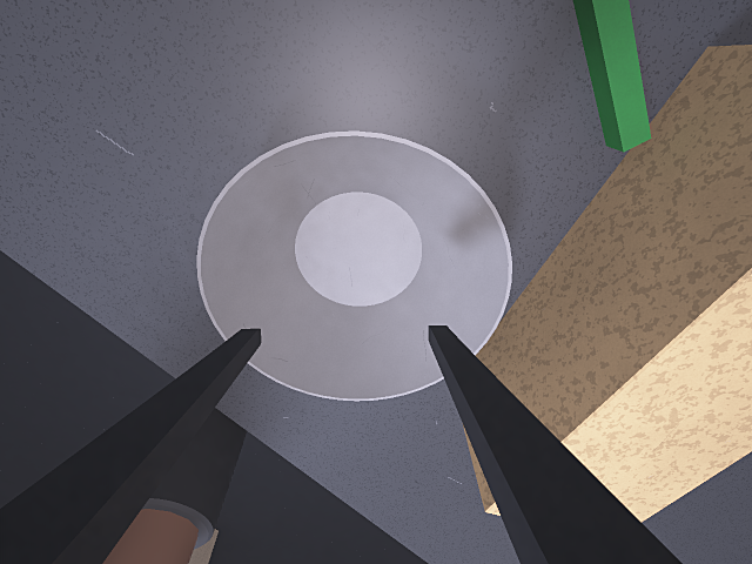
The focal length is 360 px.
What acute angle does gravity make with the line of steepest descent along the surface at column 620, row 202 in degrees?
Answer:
0°
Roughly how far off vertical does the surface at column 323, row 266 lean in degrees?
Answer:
90°
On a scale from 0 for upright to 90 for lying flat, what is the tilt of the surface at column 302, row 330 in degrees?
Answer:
40°
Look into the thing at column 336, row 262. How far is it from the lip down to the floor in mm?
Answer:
40 mm
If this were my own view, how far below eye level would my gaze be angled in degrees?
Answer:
59°
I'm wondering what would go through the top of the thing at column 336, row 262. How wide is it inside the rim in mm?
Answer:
130 mm
